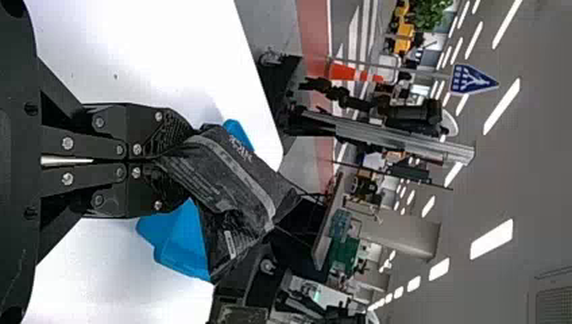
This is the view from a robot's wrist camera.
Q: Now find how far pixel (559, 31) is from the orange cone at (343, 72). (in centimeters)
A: 284.5 centimeters
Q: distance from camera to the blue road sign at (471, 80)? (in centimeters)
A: 330.1 centimeters
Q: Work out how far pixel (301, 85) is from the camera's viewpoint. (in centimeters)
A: 208.8 centimeters
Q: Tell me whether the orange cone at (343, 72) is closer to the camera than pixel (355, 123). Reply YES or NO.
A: NO
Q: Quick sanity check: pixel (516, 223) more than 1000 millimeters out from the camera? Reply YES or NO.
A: YES
